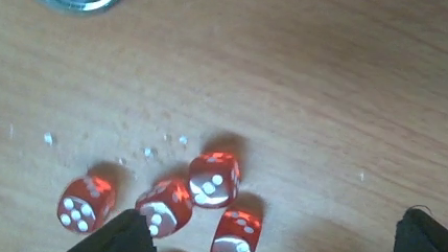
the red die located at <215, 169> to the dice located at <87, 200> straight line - 5.0 cm
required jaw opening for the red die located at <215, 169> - 1.7 cm
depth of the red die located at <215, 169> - 14.3 cm
